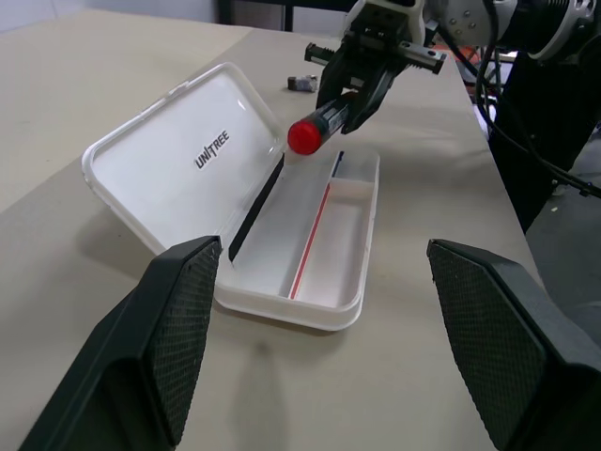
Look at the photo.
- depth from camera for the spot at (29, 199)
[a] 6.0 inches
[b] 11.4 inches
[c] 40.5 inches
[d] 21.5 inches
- b
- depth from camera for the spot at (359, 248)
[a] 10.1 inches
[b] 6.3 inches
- a
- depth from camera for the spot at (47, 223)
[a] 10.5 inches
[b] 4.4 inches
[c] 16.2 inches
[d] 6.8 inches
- a
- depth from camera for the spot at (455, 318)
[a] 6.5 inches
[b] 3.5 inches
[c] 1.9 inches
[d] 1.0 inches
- b
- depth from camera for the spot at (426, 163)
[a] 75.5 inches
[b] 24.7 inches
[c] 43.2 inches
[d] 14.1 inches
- d
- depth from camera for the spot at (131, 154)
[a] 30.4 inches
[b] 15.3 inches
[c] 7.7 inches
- c
